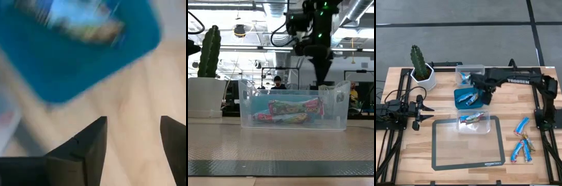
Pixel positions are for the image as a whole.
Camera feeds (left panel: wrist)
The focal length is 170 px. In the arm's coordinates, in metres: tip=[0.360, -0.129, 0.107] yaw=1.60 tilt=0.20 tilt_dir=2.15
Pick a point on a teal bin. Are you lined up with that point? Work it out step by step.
Teal bin: pixel (123, 57)
Spot straight below the gripper: (111, 85)
Offset right in the picture ≈ 0.006 m
Offset up in the picture ≈ 0.039 m
Picture right, in the arm's axes = (cos(yaw), sin(yaw)) = (cos(1.60), sin(1.60)) = (-0.029, 1.000)
Picture up, in the arm's axes = (-sin(yaw), cos(yaw)) = (-1.000, -0.029)
Move = offset right * picture right + offset up * picture up = 0.006 * (-0.029, 1.000) + 0.039 * (-1.000, -0.029) = (-0.039, 0.005) m
Goal = tip + move = (0.360, -0.129) + (-0.039, 0.005) = (0.321, -0.124) m
Distance to move = sqrt((-0.039)^2 + 0.005^2) = 0.039 m
Lined up (within 0.02 m)? 0.039 >= 0.02, so no
